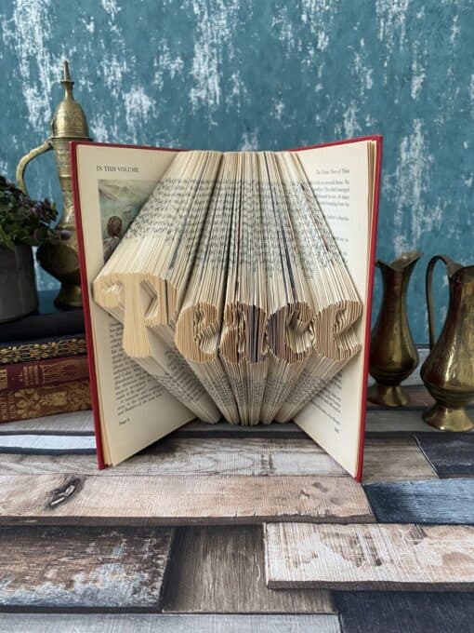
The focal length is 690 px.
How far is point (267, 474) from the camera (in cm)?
47.8
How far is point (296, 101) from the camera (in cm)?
66.4
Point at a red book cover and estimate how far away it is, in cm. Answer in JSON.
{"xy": [86, 283], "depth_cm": 46.2}
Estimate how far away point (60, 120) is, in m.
0.557
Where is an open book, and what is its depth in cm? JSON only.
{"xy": [228, 290], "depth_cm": 44.6}
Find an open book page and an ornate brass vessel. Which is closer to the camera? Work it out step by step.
Open book page: at (353, 244), depth ≈ 44.0 cm
Ornate brass vessel: at (59, 143), depth ≈ 56.1 cm
Comparison: 44.0 < 56.1
Closer to the camera: open book page
